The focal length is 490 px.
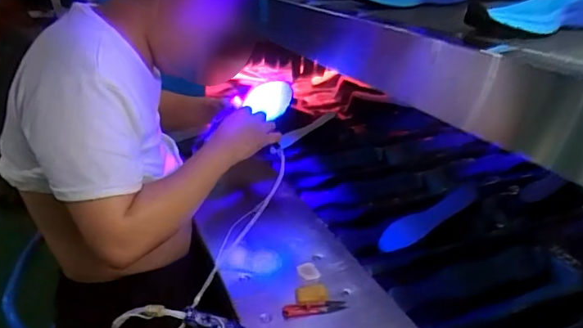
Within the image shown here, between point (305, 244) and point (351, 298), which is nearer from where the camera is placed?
point (351, 298)

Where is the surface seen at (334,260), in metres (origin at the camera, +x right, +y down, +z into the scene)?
(0.079, 0.178, 0.904)

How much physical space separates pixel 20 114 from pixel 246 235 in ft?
1.497

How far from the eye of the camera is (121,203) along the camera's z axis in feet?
2.463

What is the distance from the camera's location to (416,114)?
1.798 m

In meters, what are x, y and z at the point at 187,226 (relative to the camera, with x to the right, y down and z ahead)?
(-0.224, 0.134, 1.058)

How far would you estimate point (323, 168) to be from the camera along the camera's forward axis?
146.9cm

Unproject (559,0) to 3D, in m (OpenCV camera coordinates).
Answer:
(0.363, -0.221, 0.661)

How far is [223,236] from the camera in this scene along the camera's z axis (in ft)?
3.238

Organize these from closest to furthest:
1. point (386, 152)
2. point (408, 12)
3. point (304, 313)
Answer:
1. point (304, 313)
2. point (408, 12)
3. point (386, 152)

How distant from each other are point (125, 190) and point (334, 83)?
1.460 m

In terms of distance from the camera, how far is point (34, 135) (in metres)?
0.732

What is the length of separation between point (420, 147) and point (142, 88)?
0.937 m

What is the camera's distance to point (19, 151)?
2.697 feet

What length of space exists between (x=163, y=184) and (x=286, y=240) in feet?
0.958

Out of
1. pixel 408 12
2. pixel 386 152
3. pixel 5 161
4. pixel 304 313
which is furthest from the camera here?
pixel 386 152

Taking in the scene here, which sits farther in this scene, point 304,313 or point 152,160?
point 152,160

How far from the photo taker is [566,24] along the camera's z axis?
2.135ft

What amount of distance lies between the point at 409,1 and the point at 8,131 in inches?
30.16

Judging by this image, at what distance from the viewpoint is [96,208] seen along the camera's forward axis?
75.3cm

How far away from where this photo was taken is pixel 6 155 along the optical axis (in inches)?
33.48

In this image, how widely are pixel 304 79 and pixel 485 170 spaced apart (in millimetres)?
1029

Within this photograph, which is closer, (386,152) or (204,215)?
(204,215)
